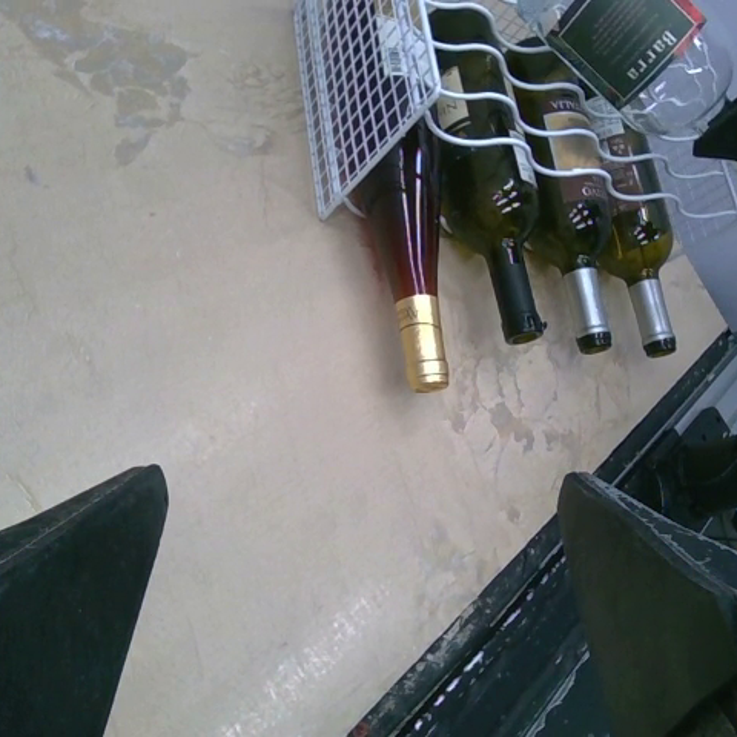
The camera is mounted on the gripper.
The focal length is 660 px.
Looking down the gripper's axis, how far ahead of the tips is the green bottle at (492, 192)? (Unit: millimetres) Format: JSON
Answer: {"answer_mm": 360}
Measured only along the gripper's pointing direction, how far away from the fingertips is the wine rack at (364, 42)? (Unit: millimetres) Format: JSON
Answer: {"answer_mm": 384}
Q: lateral offset of the green bottle at (492, 192) from the end effector's fingertips. (Unit: millimetres) Format: JSON Use signs: + is right.
Answer: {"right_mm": 82}
